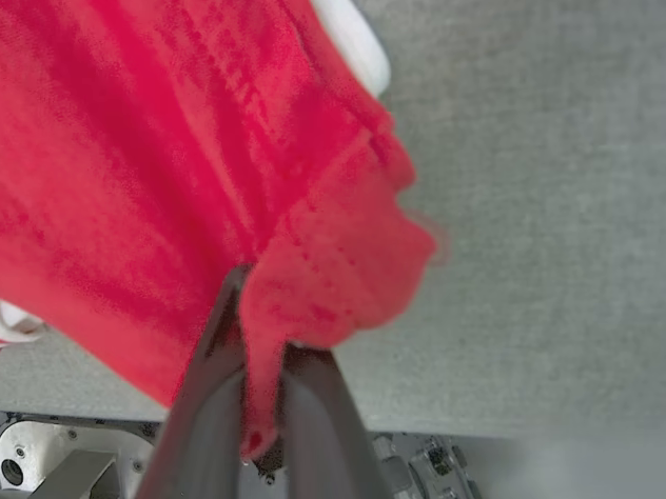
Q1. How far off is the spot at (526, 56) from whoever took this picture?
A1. 11.2 centimetres.

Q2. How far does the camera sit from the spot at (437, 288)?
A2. Looks like 13.2 centimetres.

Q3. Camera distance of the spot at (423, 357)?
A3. Roughly 13.9 centimetres.

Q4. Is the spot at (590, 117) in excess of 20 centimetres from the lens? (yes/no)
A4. no

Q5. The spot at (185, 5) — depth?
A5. That's 10.2 centimetres.

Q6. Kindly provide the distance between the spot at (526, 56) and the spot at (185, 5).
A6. roughly 7.1 centimetres

